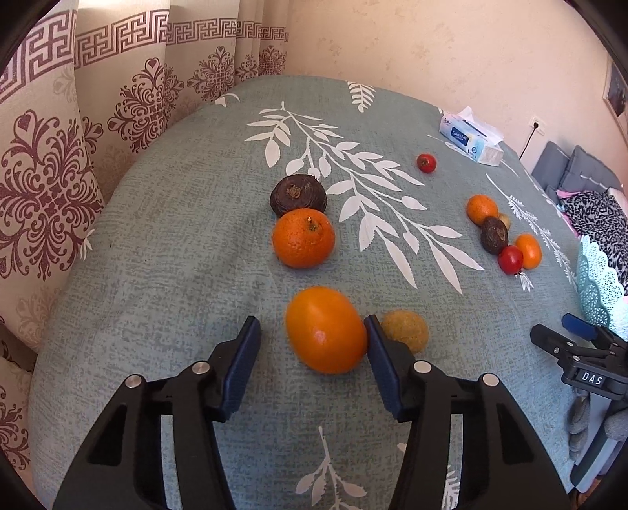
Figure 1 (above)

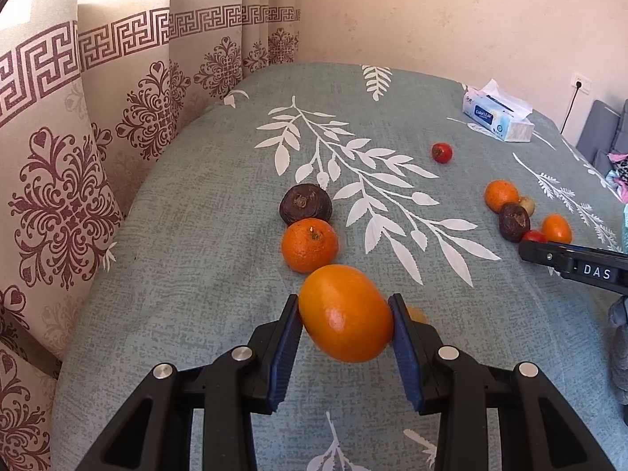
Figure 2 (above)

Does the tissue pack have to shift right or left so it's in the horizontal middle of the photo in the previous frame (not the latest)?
Left.
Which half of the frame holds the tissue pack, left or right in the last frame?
Right.
